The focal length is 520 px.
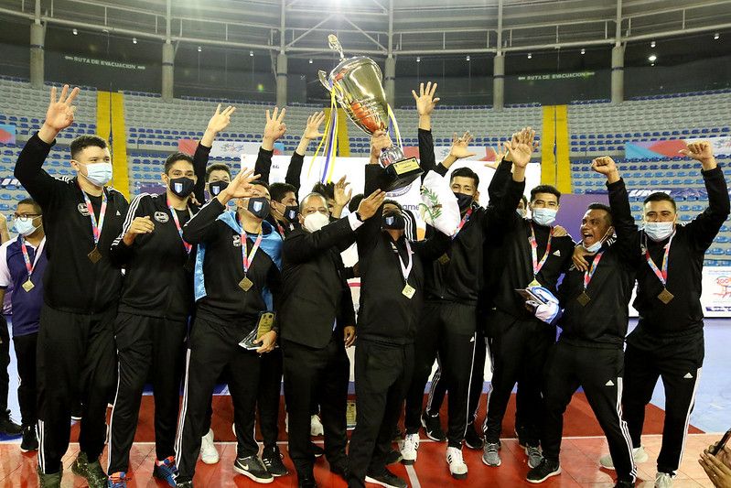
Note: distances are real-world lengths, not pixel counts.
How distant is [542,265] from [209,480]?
271 cm

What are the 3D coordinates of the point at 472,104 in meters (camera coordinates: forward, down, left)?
(21.16, -5.61, -4.32)

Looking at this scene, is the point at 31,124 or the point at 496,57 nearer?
the point at 31,124

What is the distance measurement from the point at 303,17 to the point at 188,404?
64.8ft

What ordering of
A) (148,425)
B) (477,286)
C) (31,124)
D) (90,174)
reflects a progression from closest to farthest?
1. (90,174)
2. (477,286)
3. (148,425)
4. (31,124)

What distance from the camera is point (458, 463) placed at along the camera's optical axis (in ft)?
11.7

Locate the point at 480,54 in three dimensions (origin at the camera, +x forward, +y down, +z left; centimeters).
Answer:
(2098, -758, -461)

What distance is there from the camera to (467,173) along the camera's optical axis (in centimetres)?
379

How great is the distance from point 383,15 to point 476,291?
61.1 ft

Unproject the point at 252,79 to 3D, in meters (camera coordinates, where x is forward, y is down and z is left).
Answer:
(21.09, -6.62, 4.56)

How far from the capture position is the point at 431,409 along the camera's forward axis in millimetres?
4371

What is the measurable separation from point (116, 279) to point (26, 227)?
126 centimetres

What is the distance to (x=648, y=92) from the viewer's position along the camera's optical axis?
65.3 ft

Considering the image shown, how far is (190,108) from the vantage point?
19.3 m

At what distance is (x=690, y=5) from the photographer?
722 inches

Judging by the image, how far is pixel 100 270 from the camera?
122 inches

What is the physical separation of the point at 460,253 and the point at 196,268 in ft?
5.80

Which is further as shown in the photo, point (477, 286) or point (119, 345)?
point (477, 286)

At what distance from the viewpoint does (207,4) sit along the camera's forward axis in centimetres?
1986

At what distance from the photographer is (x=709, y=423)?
4.85 metres

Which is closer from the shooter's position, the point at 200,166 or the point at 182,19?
the point at 200,166

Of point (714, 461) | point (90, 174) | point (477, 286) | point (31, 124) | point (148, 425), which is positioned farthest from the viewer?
point (31, 124)

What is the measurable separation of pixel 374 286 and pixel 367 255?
0.20m
